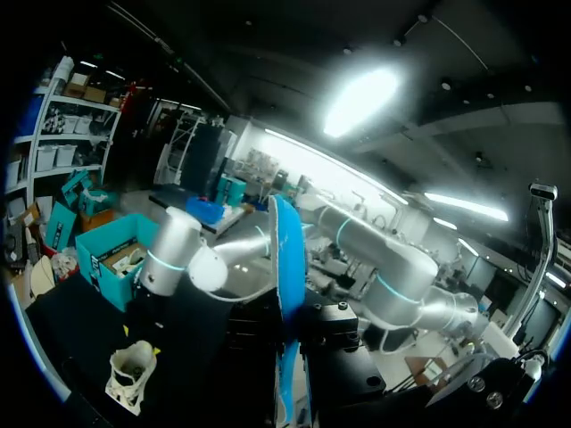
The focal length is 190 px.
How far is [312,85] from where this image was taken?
2.87m

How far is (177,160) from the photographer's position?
12.073 feet

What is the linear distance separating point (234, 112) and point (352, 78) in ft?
14.06

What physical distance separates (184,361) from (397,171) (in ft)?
21.53

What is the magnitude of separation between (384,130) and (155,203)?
409.7 centimetres

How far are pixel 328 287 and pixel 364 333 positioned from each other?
0.79 meters

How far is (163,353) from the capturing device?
0.35 metres

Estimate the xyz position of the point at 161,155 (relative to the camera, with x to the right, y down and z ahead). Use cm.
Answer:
(-304.6, -152.2, 350.2)

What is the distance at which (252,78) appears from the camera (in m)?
3.39

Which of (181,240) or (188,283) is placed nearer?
(181,240)

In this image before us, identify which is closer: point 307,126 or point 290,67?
point 290,67

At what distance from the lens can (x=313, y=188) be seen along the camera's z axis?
145.9 centimetres

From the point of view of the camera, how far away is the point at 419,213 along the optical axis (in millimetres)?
5038

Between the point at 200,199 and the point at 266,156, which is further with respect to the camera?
the point at 266,156

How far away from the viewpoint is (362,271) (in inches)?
78.24

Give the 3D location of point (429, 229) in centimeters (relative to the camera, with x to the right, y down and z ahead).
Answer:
(461.1, 32.1, 503.9)

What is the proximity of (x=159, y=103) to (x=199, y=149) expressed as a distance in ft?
11.53

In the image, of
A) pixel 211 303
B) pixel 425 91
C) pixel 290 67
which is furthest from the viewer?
pixel 290 67

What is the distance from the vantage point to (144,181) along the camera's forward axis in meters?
3.52

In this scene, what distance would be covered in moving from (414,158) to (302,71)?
3.29m

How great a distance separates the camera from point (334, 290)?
2253 millimetres

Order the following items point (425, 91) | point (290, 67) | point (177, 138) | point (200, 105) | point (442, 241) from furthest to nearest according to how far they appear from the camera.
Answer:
1. point (442, 241)
2. point (200, 105)
3. point (177, 138)
4. point (290, 67)
5. point (425, 91)

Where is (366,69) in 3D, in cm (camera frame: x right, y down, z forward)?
(100.7, -202.0, 176.5)
